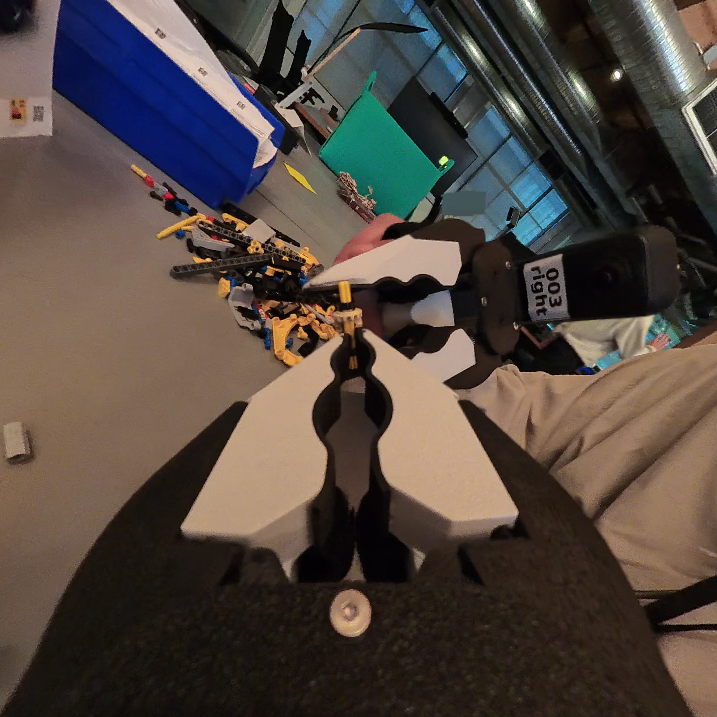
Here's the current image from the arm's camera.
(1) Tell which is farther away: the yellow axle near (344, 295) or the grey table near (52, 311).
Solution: The grey table
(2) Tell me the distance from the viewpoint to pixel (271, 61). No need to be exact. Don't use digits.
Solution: Two thousand five hundred sixty-five millimetres
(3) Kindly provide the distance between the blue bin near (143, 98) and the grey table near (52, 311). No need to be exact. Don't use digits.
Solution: Two hundred ninety-one millimetres
